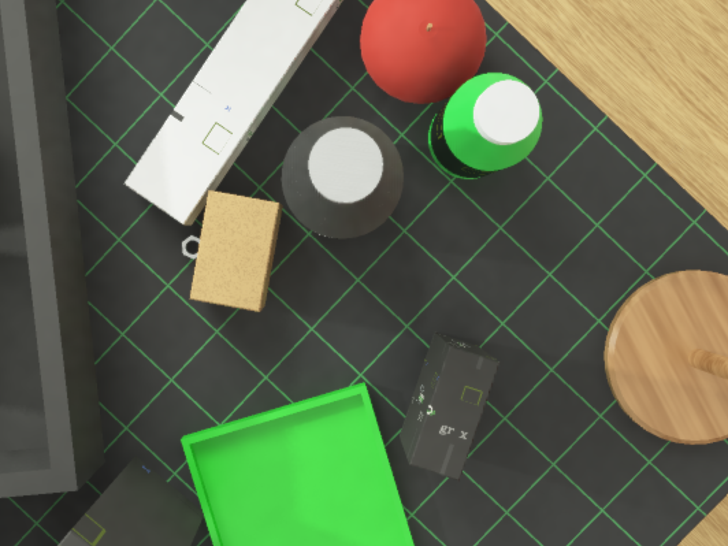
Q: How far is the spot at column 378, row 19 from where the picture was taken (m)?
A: 0.602 m
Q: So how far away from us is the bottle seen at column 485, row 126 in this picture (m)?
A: 0.520 m
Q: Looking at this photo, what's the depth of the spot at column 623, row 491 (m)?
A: 0.674 m
